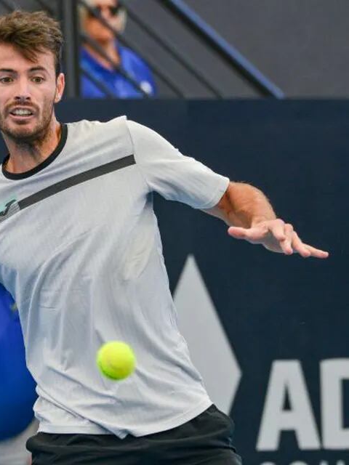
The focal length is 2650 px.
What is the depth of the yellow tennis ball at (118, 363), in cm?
685.5
